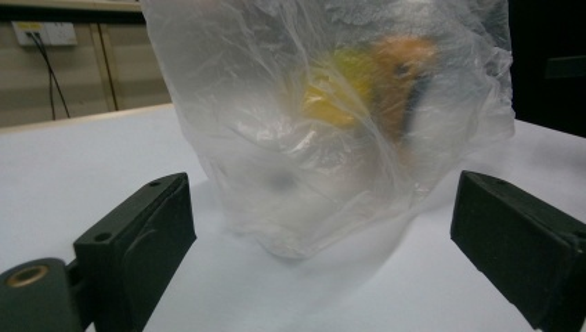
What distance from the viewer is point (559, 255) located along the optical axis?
6.0 centimetres

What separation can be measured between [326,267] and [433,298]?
69mm

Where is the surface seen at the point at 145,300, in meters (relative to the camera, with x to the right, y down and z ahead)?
(-0.034, 0.031, 0.069)

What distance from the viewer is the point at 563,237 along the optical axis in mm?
61

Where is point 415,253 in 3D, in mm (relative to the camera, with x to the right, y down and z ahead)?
(89, 64, 219)

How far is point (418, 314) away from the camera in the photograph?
0.178m

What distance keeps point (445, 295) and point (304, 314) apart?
9.4 cm

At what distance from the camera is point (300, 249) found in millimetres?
207

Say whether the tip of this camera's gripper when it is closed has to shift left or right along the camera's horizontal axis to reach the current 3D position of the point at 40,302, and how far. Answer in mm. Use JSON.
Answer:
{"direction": "left", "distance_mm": 51}

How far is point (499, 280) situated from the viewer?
7.7cm

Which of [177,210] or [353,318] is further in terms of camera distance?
[353,318]

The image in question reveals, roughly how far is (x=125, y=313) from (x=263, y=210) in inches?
6.48

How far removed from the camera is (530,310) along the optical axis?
68mm

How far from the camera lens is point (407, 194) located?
0.904ft

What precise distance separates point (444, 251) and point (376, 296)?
2.94 inches

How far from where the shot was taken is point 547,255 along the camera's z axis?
63 millimetres

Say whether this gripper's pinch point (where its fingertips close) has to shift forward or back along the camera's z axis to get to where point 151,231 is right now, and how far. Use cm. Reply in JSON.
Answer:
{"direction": "back", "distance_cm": 4.3}

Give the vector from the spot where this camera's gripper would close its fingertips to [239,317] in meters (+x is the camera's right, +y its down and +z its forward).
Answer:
(-0.039, 0.076, 0.052)

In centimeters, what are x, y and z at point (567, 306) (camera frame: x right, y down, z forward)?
(5.5, 2.8, 6.0)

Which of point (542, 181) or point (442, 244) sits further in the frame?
point (542, 181)

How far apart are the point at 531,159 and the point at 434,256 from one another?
256 millimetres

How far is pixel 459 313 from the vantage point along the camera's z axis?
0.182m

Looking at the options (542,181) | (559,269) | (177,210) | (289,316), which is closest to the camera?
(559,269)

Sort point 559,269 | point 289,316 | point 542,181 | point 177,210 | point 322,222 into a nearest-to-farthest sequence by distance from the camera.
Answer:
point 559,269 < point 177,210 < point 289,316 < point 322,222 < point 542,181

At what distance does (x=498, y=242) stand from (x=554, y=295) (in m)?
0.017

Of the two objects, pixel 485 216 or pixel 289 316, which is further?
pixel 289 316

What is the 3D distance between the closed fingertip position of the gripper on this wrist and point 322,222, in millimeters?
125
